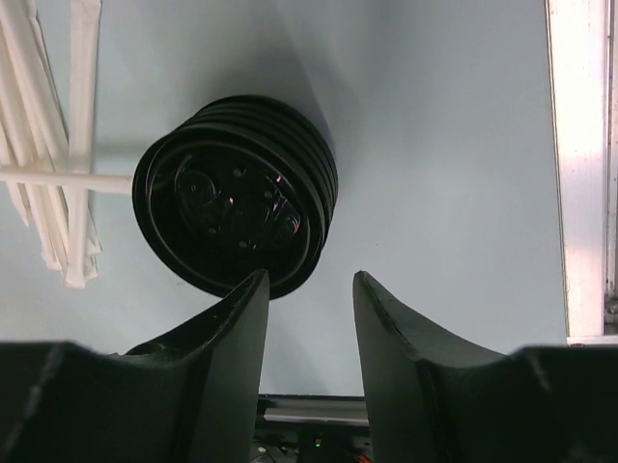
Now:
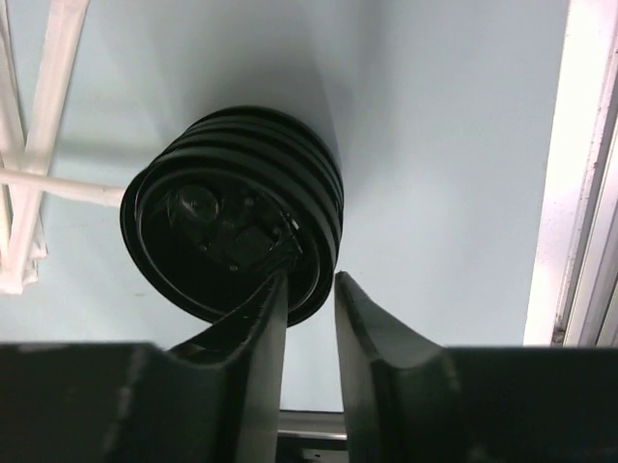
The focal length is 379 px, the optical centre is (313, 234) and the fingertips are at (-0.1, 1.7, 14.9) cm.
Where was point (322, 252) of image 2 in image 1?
[311, 216]
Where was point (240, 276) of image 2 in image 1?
[247, 254]
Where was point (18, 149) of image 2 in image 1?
[65, 155]
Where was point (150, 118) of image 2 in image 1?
[162, 114]
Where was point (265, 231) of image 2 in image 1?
[259, 197]
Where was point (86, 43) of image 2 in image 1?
[103, 53]
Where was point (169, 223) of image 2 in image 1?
[179, 211]
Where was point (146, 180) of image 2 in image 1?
[151, 163]
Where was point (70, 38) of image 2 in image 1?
[90, 50]
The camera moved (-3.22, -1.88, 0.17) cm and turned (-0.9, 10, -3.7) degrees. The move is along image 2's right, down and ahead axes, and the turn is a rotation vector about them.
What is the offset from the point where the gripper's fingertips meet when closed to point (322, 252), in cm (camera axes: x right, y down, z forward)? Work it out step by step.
Same point in image 1: (311, 216)
Lens distortion: small
With the camera's turn undone = (311, 216) rotated by (0.9, -10, 3.7) degrees = (246, 207)
Disparity in x = 246 - 322 = -76 px
Pixels from centre = 246 - 313 = -67 px
Depth = (focal length * move right - pixels from centre * move ahead) / disparity = (379 * (-3.22) - (-67) * 0.17) / (-76) = (-1220.38 - (-11.39)) / (-76) = -1208.99 / (-76) = 15.9 cm
Right of the camera = (x - centre x) * depth / focal length = (322 - 313) * 15.9 / 379 = 0.4 cm
Down from the camera = (y - centre y) * depth / focal length = (252 - 234) * 15.9 / 379 = 0.8 cm
From the fingertips = (right, down, depth) - fingertips = (0.4, 0.8, 15.9) - (-0.1, 1.7, 14.9) = (0.5, -0.9, 1.0) cm
If I closed now, would that point be between the fingertips? maybe
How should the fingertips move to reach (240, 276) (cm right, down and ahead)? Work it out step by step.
Same point in image 1: (247, 254)
Lens distortion: small
With the camera's turn undone = (247, 254) rotated by (0.9, -10, 3.7) degrees = (175, 242)
Disparity in x = 175 - 240 = -65 px
Pixels from centre = 175 - 313 = -138 px
Depth = (focal length * move right - pixels from centre * move ahead) / disparity = (379 * (-3.22) - (-138) * 0.17) / (-65) = (-1220.38 - (-23.46)) / (-65) = -1196.92 / (-65) = 18.4 cm
Right of the camera = (x - centre x) * depth / focal length = (240 - 313) * 18.4 / 379 = -3.5 cm
Down from the camera = (y - centre y) * depth / focal length = (276 - 234) * 18.4 / 379 = 2.0 cm
From the fingertips = (right, down, depth) - fingertips = (-3.5, 2.0, 18.4) - (-0.1, 1.7, 14.9) = (-3.4, 0.3, 3.5) cm
If I closed now, would that point be between the fingertips? no
